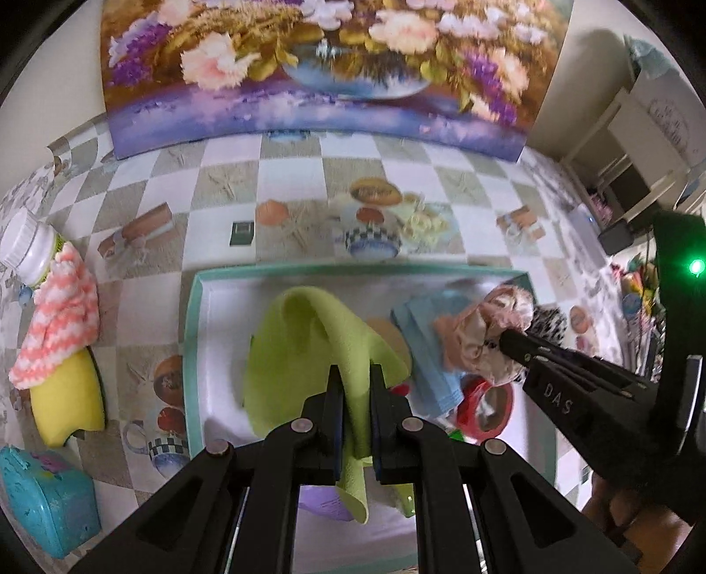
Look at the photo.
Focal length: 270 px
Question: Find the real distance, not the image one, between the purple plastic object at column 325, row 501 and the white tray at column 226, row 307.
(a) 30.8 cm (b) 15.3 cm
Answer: (b)

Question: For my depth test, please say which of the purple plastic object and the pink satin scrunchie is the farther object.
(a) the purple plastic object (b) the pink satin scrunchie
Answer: (b)

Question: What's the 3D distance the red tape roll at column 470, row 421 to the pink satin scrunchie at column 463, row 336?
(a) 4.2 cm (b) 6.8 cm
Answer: (b)

